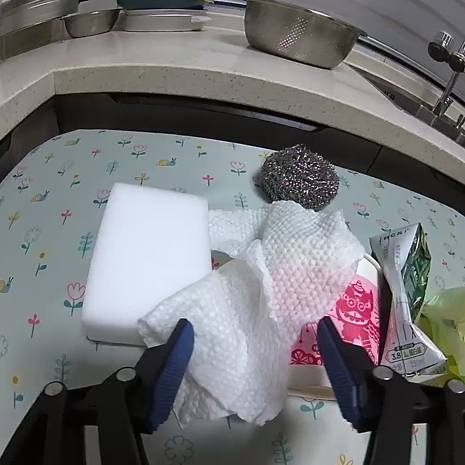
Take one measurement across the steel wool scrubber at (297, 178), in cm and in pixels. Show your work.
Actual size ≈ 7.2 cm
Edges: (264, 160), (334, 199)
Size in the image = √((334 − 264)² + (199 − 160)²) = 80 px
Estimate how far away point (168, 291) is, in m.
0.13
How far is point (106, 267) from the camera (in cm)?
13.0
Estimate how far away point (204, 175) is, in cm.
24.1
